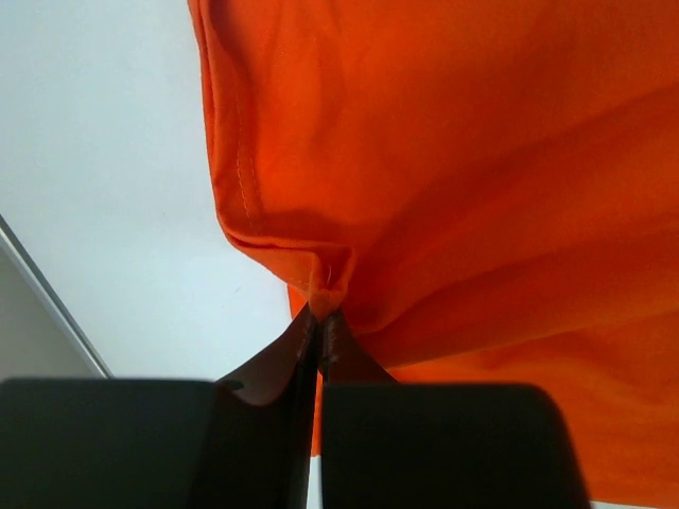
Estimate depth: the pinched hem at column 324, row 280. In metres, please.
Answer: 0.16 metres.
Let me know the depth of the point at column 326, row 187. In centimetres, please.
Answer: Depth: 17 centimetres.
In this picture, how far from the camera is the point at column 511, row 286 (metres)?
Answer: About 0.16 metres.
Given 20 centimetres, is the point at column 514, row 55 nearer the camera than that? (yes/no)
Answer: Yes.
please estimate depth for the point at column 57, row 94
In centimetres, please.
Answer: It's 19 centimetres away.
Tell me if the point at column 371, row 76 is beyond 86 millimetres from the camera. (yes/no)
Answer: Yes.
